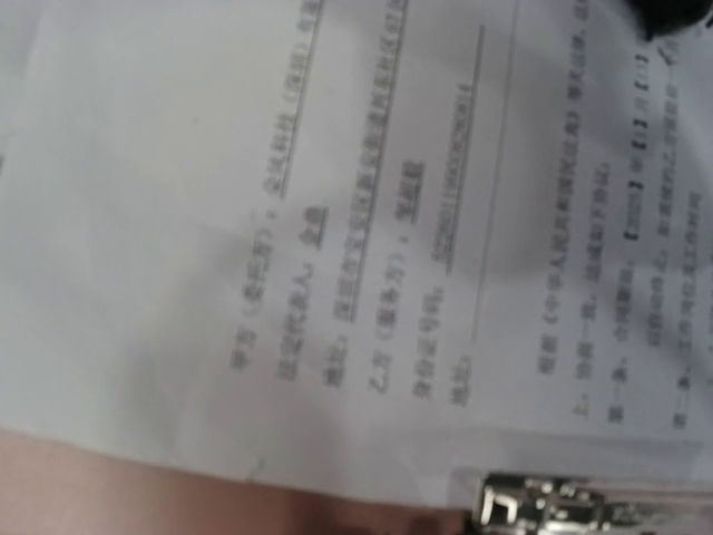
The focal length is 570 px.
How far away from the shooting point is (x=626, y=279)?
11.8cm

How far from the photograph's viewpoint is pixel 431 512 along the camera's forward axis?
111mm

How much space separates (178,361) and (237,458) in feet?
0.07

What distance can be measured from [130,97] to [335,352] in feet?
0.22

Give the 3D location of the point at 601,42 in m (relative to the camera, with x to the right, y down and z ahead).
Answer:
(0.058, -0.052, 0.120)

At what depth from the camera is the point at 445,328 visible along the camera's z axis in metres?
0.11

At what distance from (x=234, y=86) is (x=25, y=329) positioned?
0.212ft

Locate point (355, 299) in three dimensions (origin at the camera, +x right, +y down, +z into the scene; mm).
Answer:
(1, 6, 111)

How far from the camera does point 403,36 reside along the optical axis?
0.375 ft

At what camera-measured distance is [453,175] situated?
114 mm

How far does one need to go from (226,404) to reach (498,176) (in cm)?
7.2

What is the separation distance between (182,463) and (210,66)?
8.0 cm

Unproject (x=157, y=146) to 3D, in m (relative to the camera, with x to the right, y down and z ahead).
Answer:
(-0.038, -0.024, 0.108)

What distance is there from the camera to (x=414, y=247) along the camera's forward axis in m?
0.11

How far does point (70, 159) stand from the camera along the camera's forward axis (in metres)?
0.11

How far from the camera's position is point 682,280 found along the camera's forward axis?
0.12 meters

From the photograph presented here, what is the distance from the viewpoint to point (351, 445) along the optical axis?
109 mm

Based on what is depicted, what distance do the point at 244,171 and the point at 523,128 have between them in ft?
0.19
